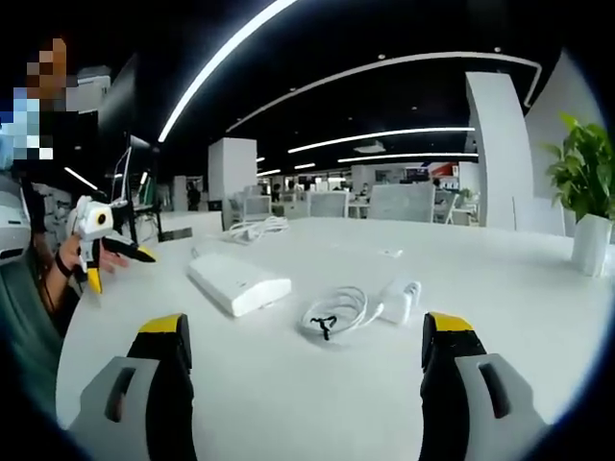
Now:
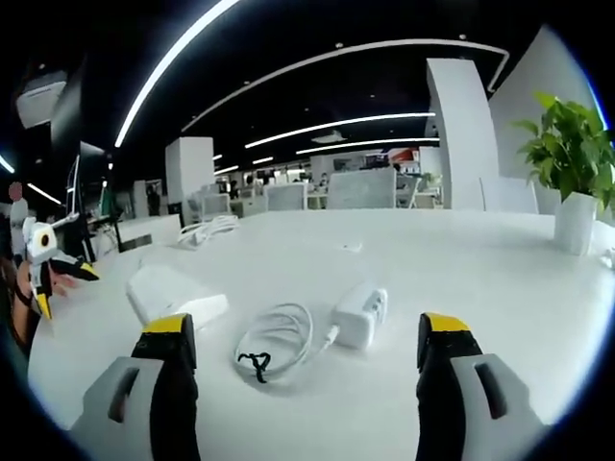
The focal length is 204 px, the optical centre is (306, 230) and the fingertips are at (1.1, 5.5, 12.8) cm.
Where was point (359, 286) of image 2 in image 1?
[399, 279]
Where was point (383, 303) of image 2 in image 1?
[417, 290]
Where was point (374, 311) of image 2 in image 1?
[411, 294]
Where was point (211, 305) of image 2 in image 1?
[277, 287]
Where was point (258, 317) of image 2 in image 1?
[321, 296]
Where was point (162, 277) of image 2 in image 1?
[226, 262]
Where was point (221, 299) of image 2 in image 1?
[286, 282]
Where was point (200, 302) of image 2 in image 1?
[268, 283]
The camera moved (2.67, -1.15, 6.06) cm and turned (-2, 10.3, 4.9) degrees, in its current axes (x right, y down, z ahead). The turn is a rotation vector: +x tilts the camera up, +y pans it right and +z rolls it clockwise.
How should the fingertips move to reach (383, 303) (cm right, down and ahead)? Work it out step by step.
Same point in image 1: (417, 290)
Lens distortion: significant, but it mostly cancels in the depth
Corrected for the turn = (417, 290) rotated by (2, -10.3, -4.9) degrees = (376, 271)
Parallax in y = 271 − 303 = -32 px
Pixels from centre = 271 − 230 = 41 px
Depth = (focal length × move down − pixels from centre × move ahead) ÷ parallax = (204 × (-1.15) − 41 × 6.06) ÷ (-32) = (-234.6 − 248.46) ÷ (-32) = -483.06 ÷ (-32) = 15.1 cm
Right of the camera ≈ 6.4 cm
Down from the camera ≈ 6.0 cm
Offset = (right, down, depth) − fingertips = (6.4, 6.0, 15.1) − (1.1, 5.5, 12.8) = (5.3, 0.5, 2.3) cm
Would closing now pinch that exact spot? no
